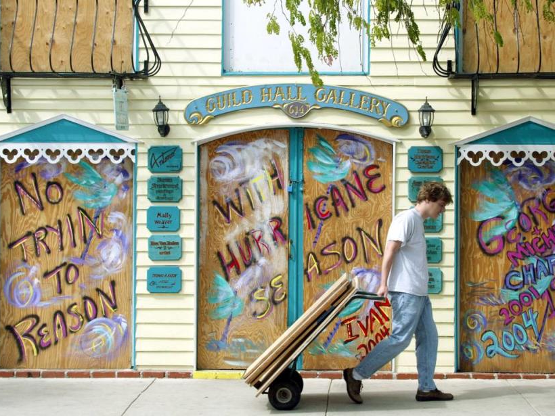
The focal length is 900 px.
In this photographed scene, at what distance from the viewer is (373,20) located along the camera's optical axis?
880 centimetres

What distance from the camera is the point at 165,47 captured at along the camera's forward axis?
8945mm

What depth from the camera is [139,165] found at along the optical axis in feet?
29.2

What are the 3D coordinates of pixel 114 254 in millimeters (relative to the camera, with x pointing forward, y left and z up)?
(9002, 1632, -466)

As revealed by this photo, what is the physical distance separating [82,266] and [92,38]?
2.29m

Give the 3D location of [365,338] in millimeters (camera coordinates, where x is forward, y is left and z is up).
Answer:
(8875, -874, -1293)

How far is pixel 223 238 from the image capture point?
8942 millimetres

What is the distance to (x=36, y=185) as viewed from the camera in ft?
29.6

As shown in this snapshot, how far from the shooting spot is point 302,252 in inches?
349

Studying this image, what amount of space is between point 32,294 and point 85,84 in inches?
85.3

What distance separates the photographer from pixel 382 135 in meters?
8.79

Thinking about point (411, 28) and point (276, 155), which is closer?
point (411, 28)

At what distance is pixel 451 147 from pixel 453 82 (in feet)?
2.11

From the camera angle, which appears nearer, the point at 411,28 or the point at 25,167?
the point at 411,28

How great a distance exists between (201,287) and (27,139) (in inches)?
88.7

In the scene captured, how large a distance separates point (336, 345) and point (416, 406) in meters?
1.56

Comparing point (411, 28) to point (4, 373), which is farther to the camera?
point (4, 373)

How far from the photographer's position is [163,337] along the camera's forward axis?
350 inches

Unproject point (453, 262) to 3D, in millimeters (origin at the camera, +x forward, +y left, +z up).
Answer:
(8741, -1722, -529)

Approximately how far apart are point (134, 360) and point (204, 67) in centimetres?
299

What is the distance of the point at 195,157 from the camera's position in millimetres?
8861
